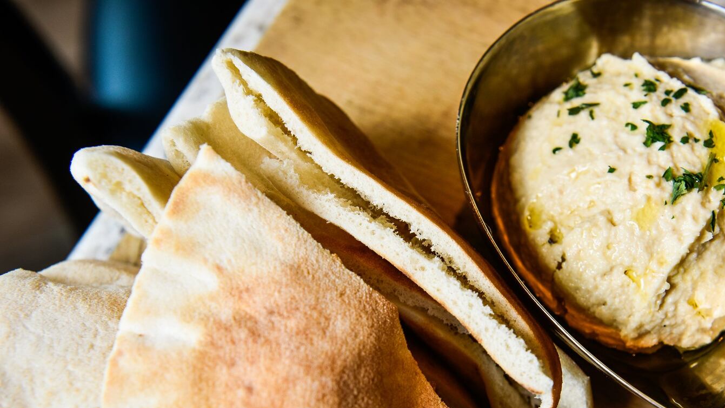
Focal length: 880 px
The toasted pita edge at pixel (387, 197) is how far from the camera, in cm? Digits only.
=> 19.2
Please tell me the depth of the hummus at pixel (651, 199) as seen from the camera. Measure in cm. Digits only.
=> 20.1
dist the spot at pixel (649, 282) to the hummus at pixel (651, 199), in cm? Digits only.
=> 1.9
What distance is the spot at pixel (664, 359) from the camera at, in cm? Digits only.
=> 21.9
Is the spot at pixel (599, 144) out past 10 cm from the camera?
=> yes
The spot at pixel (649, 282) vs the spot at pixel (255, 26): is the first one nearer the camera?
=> yes
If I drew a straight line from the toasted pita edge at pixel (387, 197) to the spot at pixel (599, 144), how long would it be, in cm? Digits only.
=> 5.5
